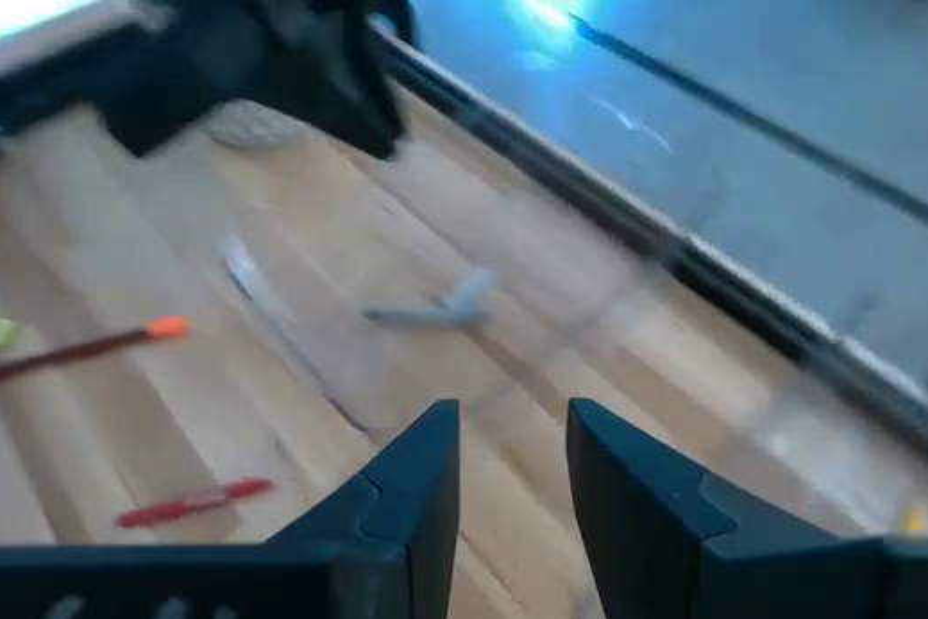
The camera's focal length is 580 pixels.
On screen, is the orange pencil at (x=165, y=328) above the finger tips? Yep.
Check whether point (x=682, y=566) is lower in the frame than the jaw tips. Yep.
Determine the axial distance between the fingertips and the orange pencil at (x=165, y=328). About 11.3 in along the axis.
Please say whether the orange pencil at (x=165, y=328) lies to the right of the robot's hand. Nope.
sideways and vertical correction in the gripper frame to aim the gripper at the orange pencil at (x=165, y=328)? It's 8.9 in to the left and 3.6 in down in the gripper's frame.
